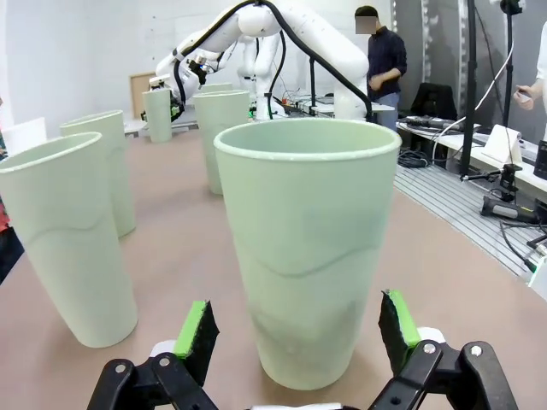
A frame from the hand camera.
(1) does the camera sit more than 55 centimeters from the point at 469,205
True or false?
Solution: true
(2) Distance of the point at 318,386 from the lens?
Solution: 18.1 centimeters
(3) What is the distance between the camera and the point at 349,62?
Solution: 82.4 centimeters
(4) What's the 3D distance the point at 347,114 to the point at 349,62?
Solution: 17.1 centimeters
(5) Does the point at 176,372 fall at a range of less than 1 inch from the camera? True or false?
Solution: false
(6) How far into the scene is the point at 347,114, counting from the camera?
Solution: 93.7 centimeters
